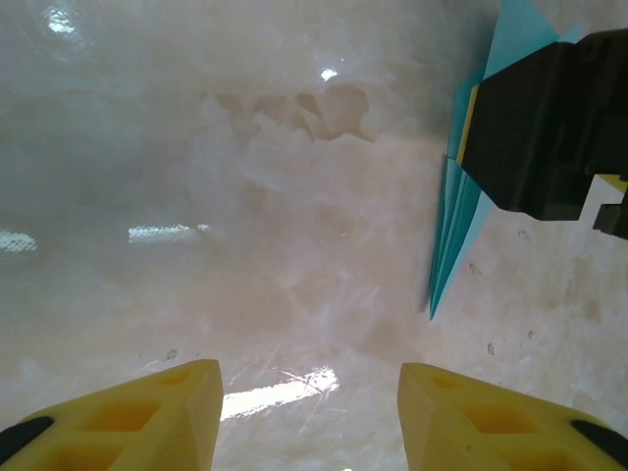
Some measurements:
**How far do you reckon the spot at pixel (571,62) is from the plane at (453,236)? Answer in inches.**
about 4.5 inches

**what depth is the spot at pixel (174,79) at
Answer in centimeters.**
about 14.3 centimeters

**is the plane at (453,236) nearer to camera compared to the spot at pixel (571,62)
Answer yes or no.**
no

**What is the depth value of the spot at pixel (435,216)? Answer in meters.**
about 0.215 meters

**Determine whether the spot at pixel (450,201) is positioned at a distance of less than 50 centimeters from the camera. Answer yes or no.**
yes

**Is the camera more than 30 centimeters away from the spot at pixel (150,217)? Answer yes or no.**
no

